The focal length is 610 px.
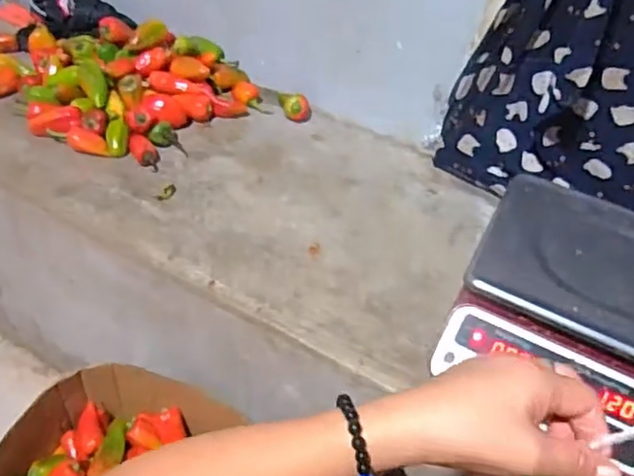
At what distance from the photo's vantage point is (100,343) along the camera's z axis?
987 millimetres

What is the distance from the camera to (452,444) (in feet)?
1.14

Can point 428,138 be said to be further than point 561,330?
Yes

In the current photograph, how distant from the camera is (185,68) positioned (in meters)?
1.00

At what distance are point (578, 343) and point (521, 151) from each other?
34.6 cm

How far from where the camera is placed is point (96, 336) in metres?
0.98

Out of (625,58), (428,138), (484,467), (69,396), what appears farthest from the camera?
(428,138)

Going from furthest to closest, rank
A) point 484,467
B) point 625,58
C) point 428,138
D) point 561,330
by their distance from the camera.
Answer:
point 428,138, point 625,58, point 561,330, point 484,467

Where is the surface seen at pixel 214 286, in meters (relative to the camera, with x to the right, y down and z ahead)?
(-0.131, 0.060, 0.744)

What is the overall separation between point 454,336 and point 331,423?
341mm

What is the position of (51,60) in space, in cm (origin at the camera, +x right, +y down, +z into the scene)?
(-45.6, -30.2, 99.4)

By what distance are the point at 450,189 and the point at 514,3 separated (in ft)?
0.90

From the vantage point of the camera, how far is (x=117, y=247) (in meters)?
0.79

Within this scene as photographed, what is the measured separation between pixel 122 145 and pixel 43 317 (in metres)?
0.37

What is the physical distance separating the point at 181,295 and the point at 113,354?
29.4cm

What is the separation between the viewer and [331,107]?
104.7cm

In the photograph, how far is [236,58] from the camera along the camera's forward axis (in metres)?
1.07

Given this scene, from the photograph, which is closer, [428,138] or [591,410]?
[591,410]

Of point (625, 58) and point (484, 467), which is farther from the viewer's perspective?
point (625, 58)

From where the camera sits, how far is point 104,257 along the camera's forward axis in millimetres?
819

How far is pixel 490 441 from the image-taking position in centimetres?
34.4

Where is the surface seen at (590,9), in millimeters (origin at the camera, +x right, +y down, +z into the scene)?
(289, -247, 700)

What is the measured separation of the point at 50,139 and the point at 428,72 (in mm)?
593
